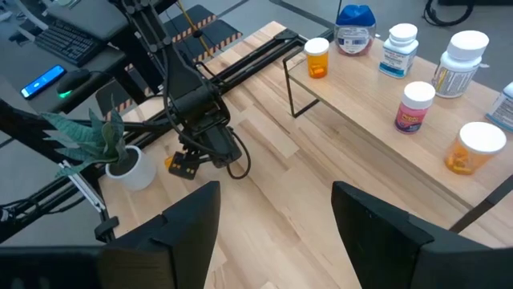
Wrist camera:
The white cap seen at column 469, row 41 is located 16.2 in from the end effector's fingertips.
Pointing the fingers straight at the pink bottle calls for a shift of 8.7 in right and 0.0 in up.
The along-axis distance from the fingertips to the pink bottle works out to 10.6 in.
